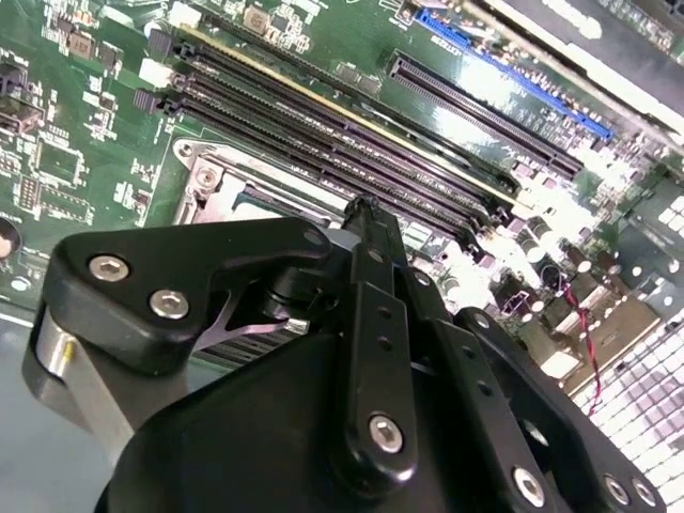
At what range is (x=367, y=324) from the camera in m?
0.087

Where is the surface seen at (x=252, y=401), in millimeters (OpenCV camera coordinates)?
(-14, 24, 68)

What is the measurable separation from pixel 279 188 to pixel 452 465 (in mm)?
134

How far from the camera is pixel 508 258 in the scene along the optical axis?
0.209 metres

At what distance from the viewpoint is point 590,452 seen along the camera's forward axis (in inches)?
3.40

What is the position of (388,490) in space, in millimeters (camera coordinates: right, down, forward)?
(7, 34, 61)

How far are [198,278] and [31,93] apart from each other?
0.137 metres

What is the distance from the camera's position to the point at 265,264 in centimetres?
10.1

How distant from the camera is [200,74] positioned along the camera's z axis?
0.155 metres

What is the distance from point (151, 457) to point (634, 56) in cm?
12.1

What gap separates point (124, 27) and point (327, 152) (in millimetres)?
85

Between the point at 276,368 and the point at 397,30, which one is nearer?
the point at 276,368

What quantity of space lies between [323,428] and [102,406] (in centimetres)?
3.7

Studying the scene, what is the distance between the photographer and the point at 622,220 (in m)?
0.199

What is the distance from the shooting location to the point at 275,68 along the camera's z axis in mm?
156

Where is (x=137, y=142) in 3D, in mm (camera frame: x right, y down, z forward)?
(-83, -45, 172)

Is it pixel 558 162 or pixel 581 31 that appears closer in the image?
pixel 581 31

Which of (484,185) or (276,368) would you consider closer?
(276,368)

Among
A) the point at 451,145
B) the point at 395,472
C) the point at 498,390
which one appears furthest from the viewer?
the point at 451,145

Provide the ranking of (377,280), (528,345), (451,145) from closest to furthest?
(377,280)
(451,145)
(528,345)

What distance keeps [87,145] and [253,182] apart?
0.070 meters

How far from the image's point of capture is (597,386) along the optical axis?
0.637ft

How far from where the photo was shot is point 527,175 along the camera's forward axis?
0.185 meters
